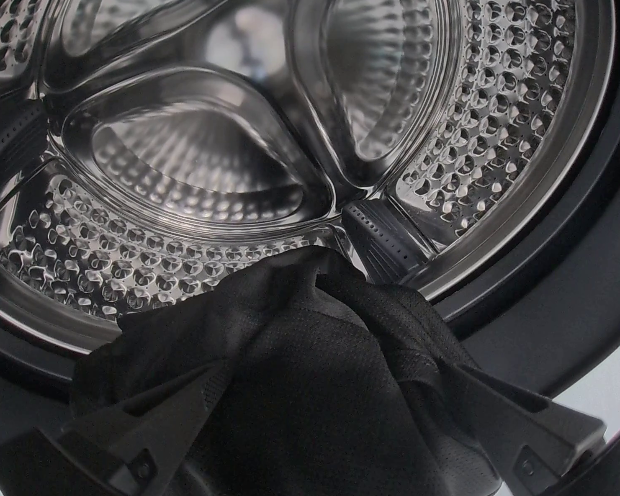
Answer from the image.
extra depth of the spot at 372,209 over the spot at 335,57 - 93mm
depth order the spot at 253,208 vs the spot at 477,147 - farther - the spot at 253,208
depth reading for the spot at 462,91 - 195mm
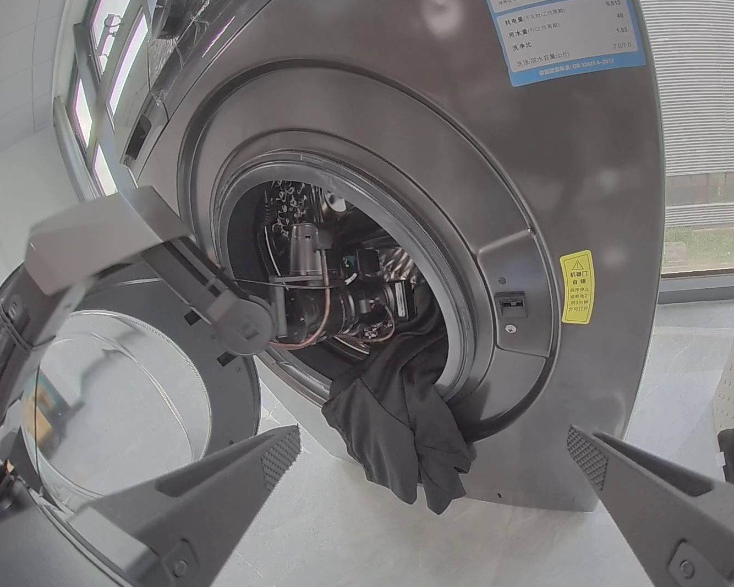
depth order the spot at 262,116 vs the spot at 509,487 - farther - the spot at 509,487
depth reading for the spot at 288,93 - 177mm
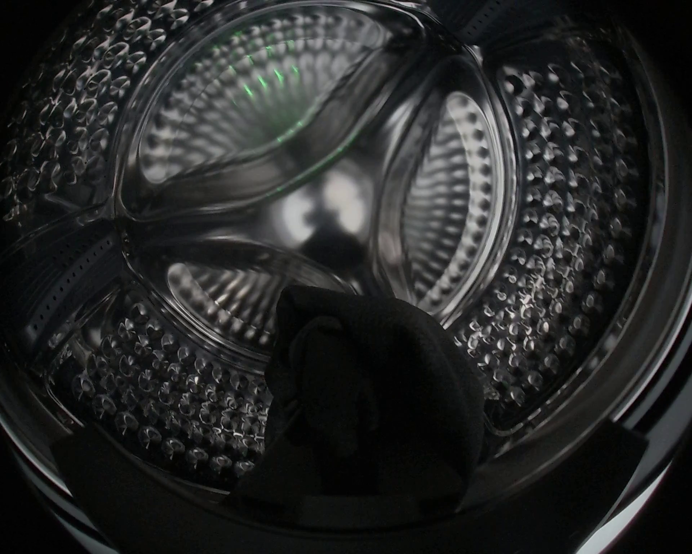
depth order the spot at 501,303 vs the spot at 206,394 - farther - the spot at 501,303
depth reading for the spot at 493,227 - 214mm
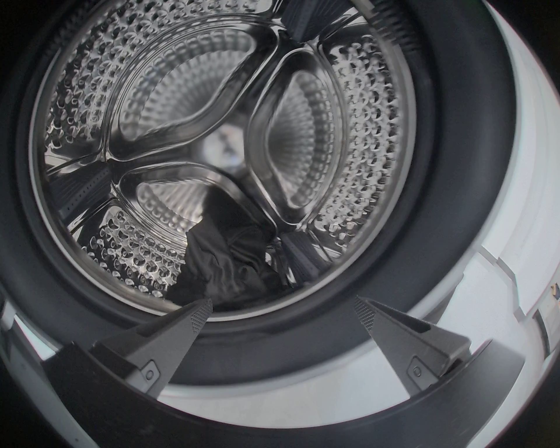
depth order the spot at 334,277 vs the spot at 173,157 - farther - the spot at 173,157
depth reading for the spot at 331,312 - 134mm
